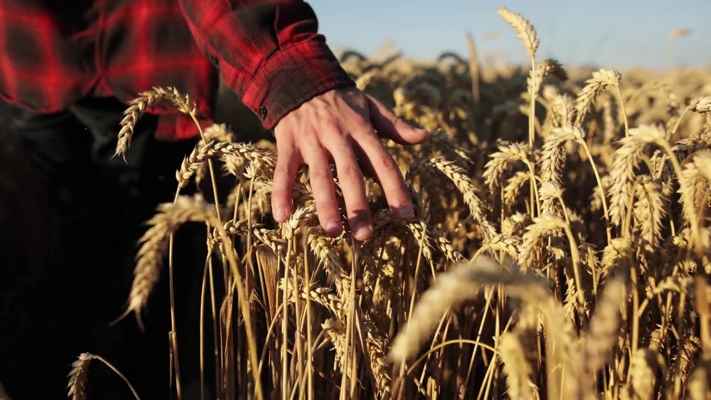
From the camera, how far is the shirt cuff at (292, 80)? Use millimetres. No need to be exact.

693

